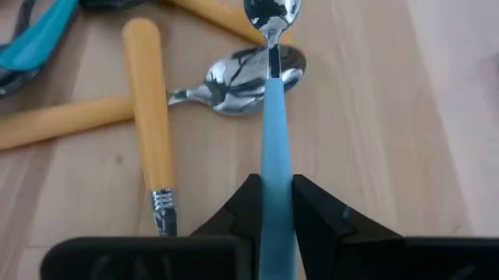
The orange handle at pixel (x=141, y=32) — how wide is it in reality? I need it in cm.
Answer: The real-world width of the orange handle at pixel (x=141, y=32) is close to 1.6 cm.
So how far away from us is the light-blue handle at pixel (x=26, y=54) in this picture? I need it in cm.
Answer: From the lens, the light-blue handle at pixel (x=26, y=54) is about 13.2 cm away.
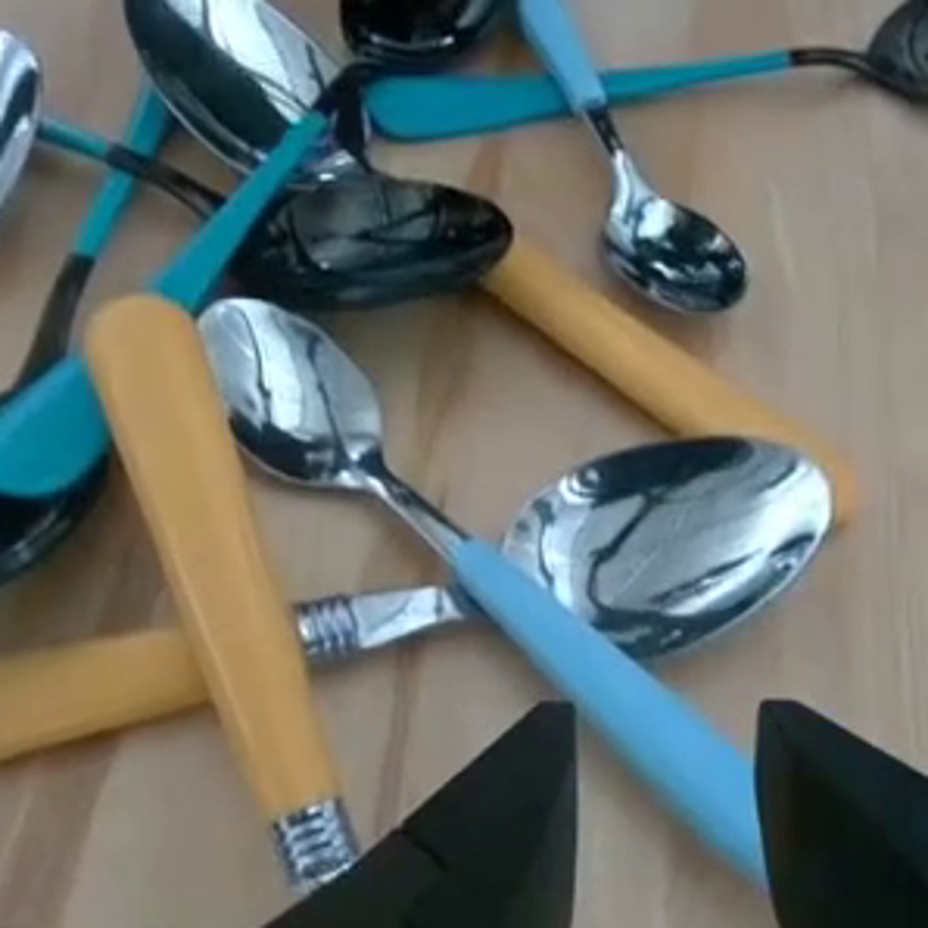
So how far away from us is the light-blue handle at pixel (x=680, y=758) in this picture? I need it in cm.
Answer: From the lens, the light-blue handle at pixel (x=680, y=758) is about 16.3 cm away.
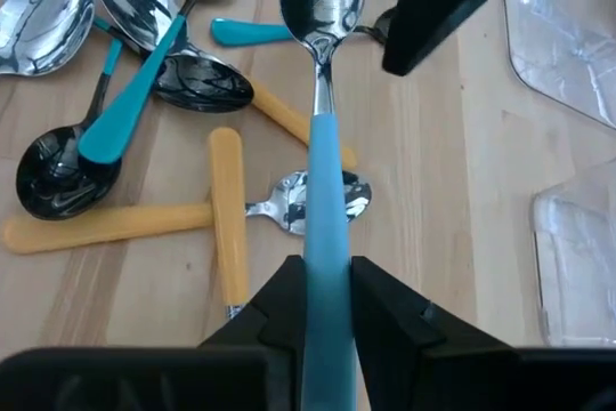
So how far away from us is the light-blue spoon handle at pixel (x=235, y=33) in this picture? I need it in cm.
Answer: From the lens, the light-blue spoon handle at pixel (x=235, y=33) is about 24.7 cm away.
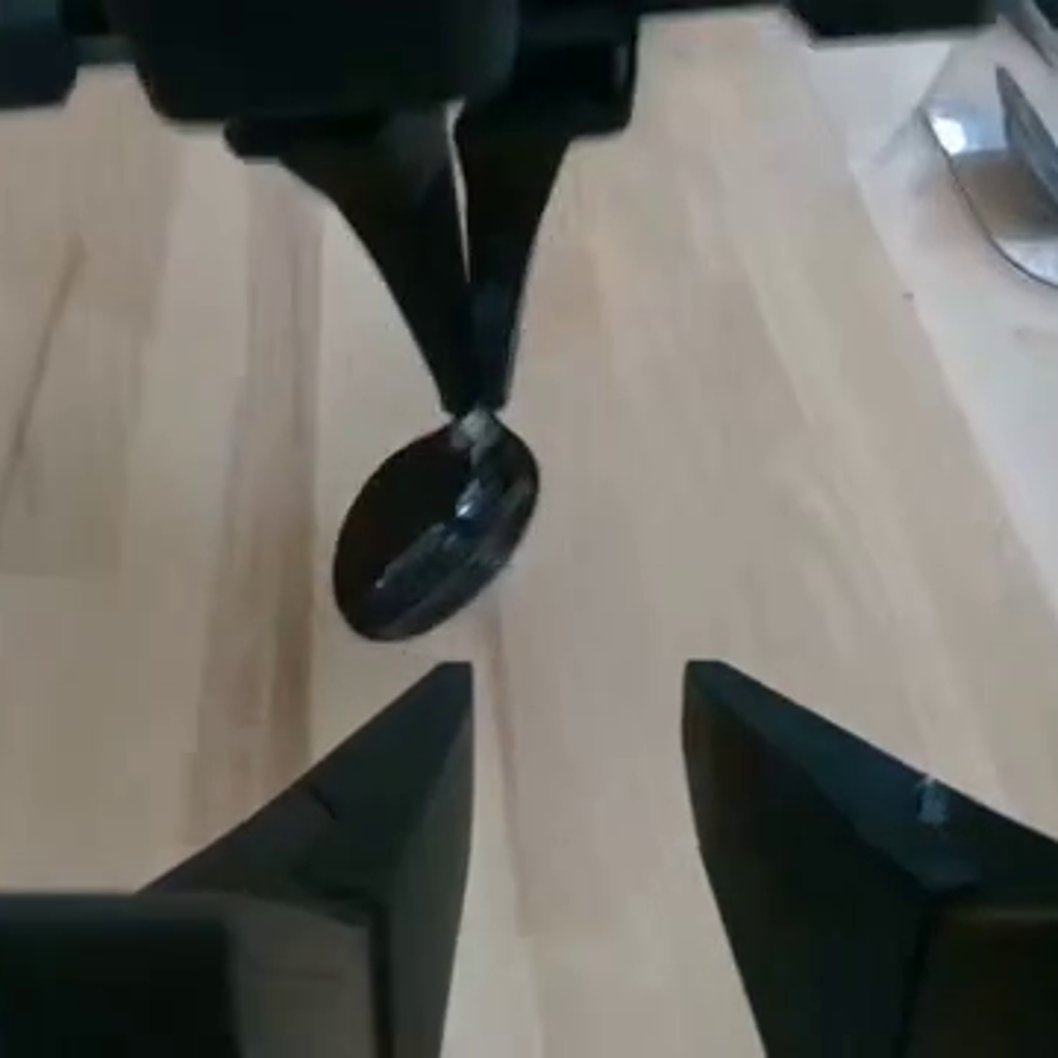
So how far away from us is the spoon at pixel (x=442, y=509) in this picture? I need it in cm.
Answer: From the lens, the spoon at pixel (x=442, y=509) is about 19.1 cm away.
